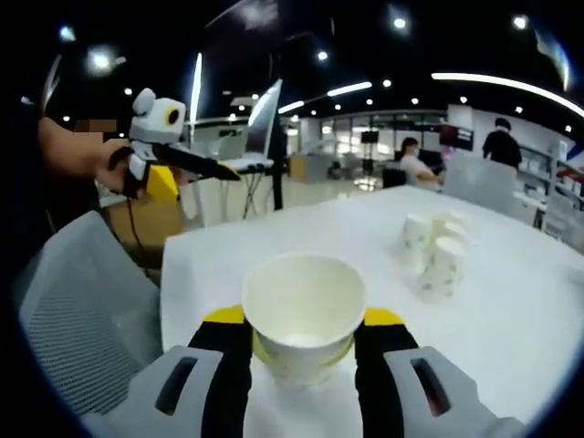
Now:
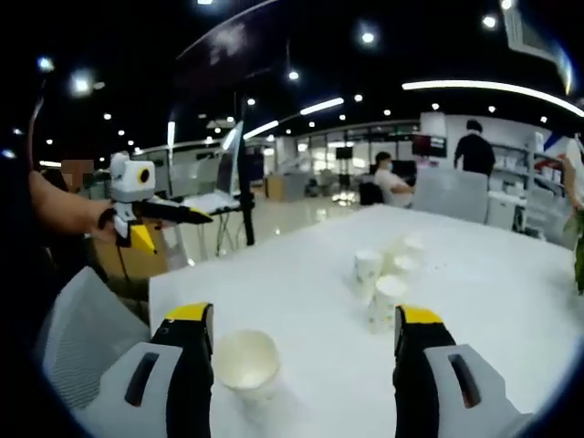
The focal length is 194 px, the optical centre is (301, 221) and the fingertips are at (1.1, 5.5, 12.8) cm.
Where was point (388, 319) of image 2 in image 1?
[446, 284]
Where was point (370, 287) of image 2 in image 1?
[418, 254]
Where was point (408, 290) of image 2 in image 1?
[465, 254]
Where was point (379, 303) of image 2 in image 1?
[438, 265]
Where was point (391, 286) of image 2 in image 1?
[451, 245]
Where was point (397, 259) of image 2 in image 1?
[449, 225]
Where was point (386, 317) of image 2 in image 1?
[446, 281]
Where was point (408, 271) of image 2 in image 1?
[463, 236]
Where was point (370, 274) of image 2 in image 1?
[420, 238]
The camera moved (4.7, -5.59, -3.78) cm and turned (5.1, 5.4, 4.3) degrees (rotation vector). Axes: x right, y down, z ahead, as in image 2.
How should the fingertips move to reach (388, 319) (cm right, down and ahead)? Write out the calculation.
In image 1: (446, 284)
Lens distortion: too large to triangulate
Depth by eye ≈ 23.2 cm
Right of the camera ≈ 12.5 cm
Down from the camera ≈ 14.1 cm
Offset = (right, down, depth) − fingertips = (12.5, 14.1, 23.2) − (1.1, 5.5, 12.8) = (11.4, 8.6, 10.4) cm
Would the fingertips close on that exact spot? no
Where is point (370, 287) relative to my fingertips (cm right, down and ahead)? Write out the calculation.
In image 1: (418, 254)
Lens distortion: too large to triangulate
Depth by eye ≈ 33.4 cm
Right of the camera ≈ 13.0 cm
Down from the camera ≈ 12.5 cm
Offset = (right, down, depth) − fingertips = (13.0, 12.5, 33.4) − (1.1, 5.5, 12.8) = (11.9, 7.0, 20.6) cm
Would the fingertips close on that exact spot? no
